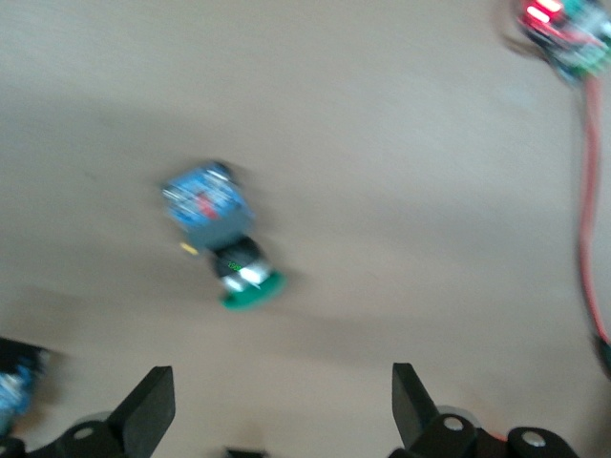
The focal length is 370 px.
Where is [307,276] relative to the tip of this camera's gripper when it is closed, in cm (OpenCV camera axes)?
(1.0, -3.5, 7.2)

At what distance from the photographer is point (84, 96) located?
0.194m

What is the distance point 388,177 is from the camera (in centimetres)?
22.5

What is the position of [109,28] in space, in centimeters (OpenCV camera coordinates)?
(-10.1, -10.4, 18.6)

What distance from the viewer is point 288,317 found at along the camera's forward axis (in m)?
0.243

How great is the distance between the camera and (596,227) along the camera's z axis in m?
0.251

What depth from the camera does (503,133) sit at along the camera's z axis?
0.738ft

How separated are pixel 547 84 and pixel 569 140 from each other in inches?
1.54

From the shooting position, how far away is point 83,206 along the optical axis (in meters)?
0.209

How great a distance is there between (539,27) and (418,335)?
20.0 centimetres

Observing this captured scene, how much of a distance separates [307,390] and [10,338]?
19.2 cm

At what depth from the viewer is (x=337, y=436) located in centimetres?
27.6

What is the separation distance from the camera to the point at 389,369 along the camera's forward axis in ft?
0.866

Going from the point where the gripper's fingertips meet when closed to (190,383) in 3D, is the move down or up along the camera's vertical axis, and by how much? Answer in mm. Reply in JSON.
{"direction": "down", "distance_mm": 39}

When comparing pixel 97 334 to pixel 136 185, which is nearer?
pixel 136 185

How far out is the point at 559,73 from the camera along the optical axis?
0.717 feet

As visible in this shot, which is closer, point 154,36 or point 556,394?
point 154,36

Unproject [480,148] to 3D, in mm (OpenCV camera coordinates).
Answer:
(106, -52, 226)

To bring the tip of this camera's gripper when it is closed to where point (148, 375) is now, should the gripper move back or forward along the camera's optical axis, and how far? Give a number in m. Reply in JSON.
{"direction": "back", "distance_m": 0.026}

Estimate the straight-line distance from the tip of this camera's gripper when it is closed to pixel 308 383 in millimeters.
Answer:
105

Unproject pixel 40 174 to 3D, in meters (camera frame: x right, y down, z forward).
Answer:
(-0.148, -0.033, 0.202)

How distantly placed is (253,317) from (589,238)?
0.772ft

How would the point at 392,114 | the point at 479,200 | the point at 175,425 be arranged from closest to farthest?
the point at 392,114
the point at 479,200
the point at 175,425

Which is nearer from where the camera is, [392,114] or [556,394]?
[392,114]

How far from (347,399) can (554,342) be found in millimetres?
160

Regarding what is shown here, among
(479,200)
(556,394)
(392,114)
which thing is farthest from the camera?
(556,394)

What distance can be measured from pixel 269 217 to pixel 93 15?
0.137 metres
